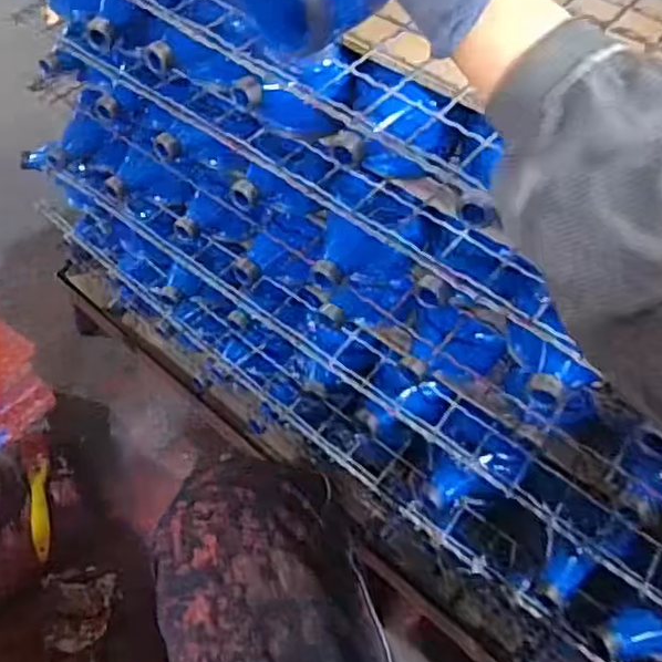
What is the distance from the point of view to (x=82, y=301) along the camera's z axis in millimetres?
1064

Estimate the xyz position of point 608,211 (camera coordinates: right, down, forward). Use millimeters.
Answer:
(114, -54, 336)

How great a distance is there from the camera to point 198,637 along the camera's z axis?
53.3 cm

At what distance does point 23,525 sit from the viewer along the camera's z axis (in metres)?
0.892

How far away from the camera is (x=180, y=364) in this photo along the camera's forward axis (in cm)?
96.4

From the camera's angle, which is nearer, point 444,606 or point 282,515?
point 282,515

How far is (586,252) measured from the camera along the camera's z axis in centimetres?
35.3

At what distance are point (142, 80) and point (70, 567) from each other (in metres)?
0.591

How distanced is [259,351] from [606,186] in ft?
1.727

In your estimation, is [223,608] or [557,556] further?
[557,556]

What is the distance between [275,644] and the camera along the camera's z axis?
52.0 centimetres

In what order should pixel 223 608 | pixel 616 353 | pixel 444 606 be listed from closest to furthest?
pixel 616 353
pixel 223 608
pixel 444 606

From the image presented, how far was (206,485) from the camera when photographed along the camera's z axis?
0.560 meters

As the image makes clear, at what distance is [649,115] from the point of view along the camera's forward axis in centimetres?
31.7

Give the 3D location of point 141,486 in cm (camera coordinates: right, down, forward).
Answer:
(-27.7, 21.8, 104.3)

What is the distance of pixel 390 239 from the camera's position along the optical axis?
545 mm

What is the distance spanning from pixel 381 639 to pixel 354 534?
34.4 cm

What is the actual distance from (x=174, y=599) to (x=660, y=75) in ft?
1.482

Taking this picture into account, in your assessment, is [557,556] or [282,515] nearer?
[282,515]

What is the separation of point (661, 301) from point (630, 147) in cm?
6.7

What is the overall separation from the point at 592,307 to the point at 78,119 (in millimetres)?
574

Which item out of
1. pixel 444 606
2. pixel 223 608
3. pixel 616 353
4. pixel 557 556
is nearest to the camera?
pixel 616 353

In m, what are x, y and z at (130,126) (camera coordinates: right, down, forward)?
(-0.211, -0.214, 0.715)
